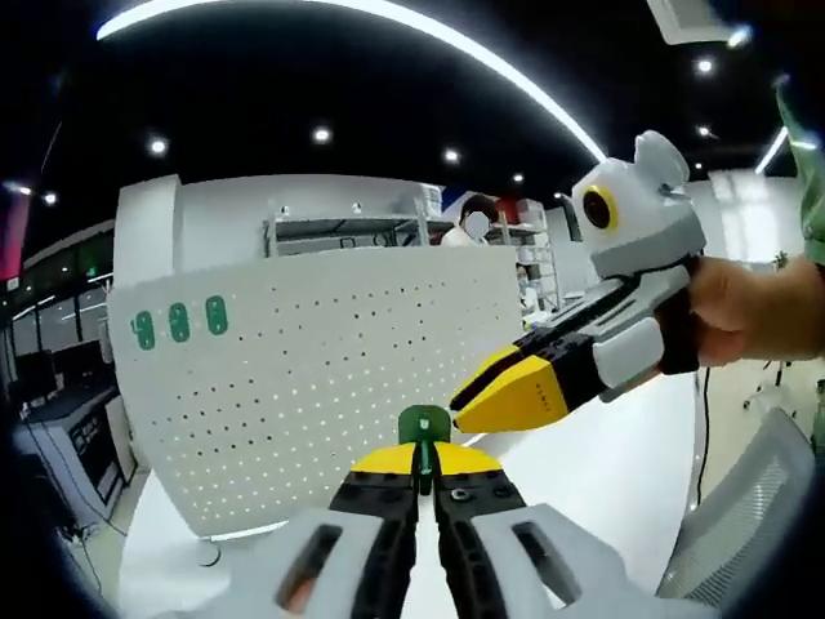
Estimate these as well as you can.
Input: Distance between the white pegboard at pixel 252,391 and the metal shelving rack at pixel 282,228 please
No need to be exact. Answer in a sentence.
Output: It comes to 2.22 meters.
